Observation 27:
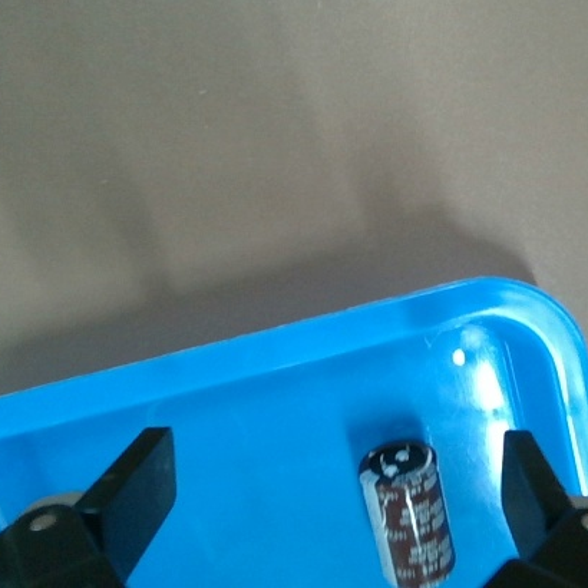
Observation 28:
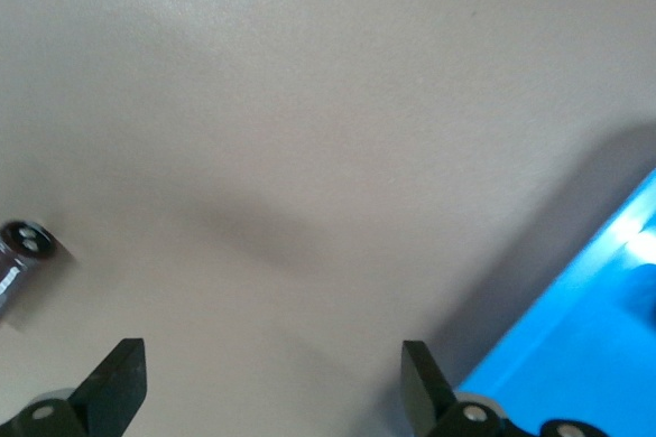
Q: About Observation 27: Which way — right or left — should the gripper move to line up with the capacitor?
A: right
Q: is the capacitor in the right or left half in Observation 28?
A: left
